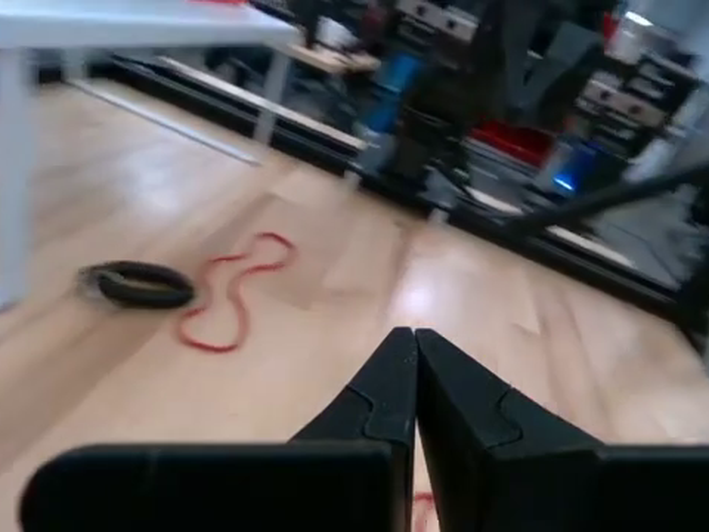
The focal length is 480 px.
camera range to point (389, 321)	0.344 m
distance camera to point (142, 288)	0.268 m
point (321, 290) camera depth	0.347 m
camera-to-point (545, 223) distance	0.533 m
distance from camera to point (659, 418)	0.359 m
